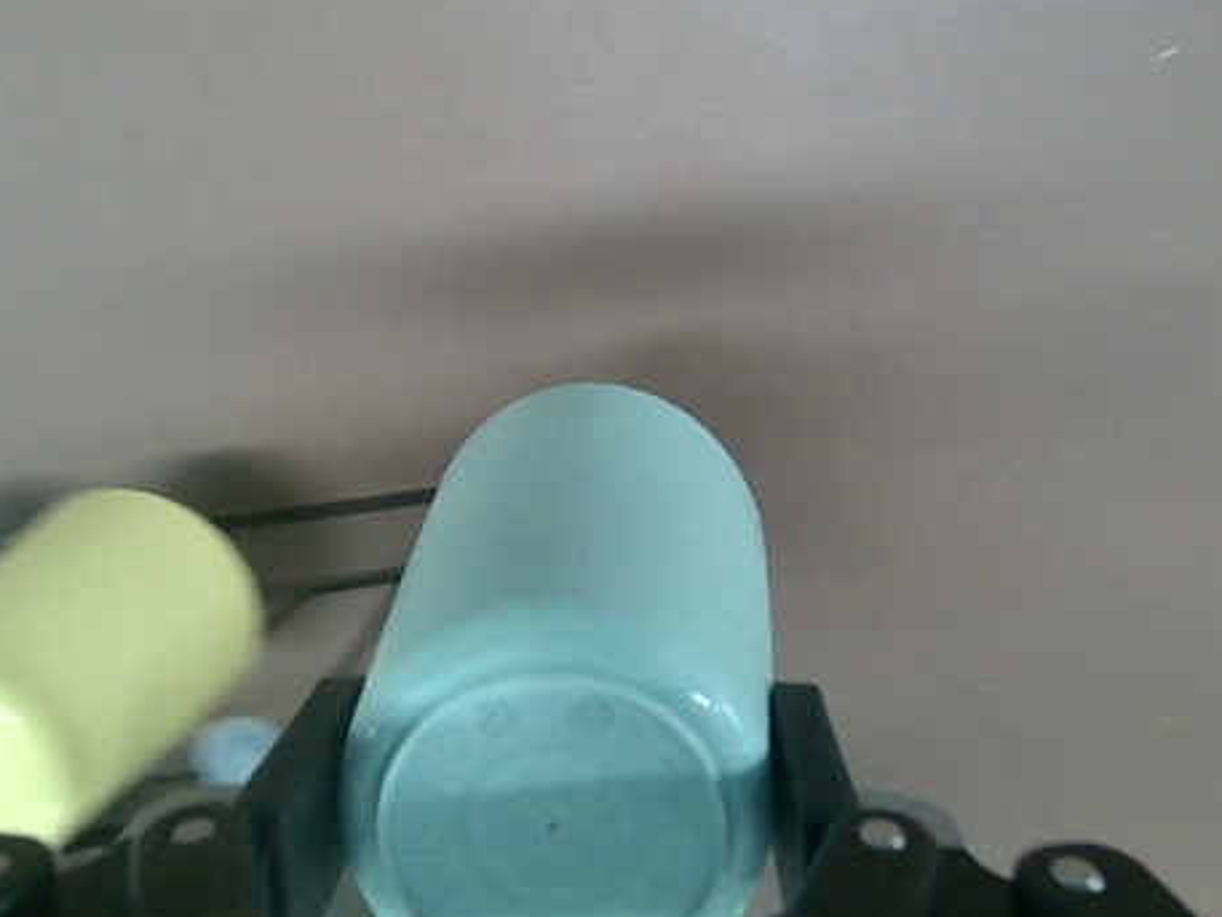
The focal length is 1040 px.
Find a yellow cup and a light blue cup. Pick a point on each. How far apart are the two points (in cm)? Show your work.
Yellow cup: pixel (110, 626), depth ≈ 26.5 cm
Light blue cup: pixel (557, 747), depth ≈ 12.8 cm
Gap in the image plane ≈ 12.8 cm
Depth gap = 26.5 − 12.8 = 13.7 cm
Distance = √(gap in the image plane² + depth gap²) = √(12.8² + 13.7²) = 18.7 cm
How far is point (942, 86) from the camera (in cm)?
33.5
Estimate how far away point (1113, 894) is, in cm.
10.1
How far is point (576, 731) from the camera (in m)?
0.13
